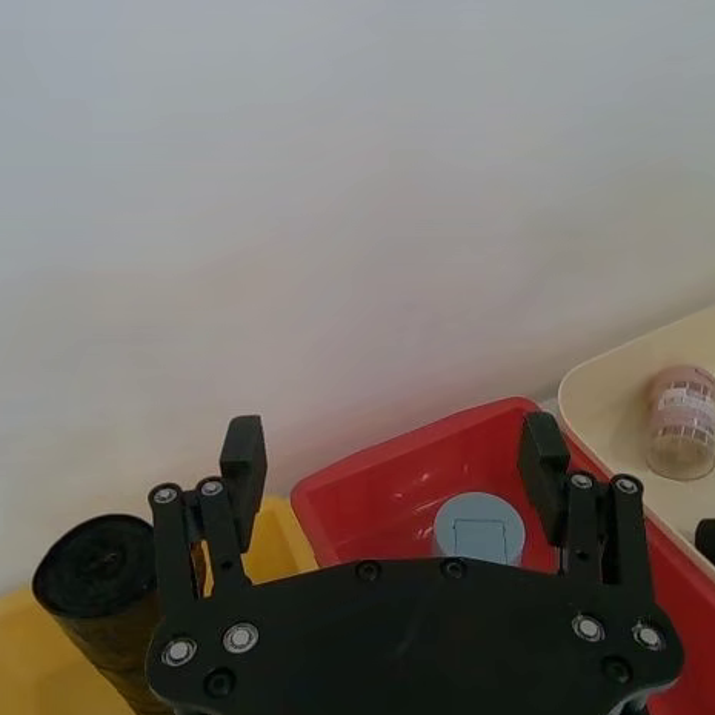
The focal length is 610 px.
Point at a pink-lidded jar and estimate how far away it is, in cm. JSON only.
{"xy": [683, 395], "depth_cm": 47.9}
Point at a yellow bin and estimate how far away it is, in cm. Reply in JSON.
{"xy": [26, 685], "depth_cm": 34.5}
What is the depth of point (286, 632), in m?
0.109
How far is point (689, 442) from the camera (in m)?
0.450
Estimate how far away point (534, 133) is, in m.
0.365
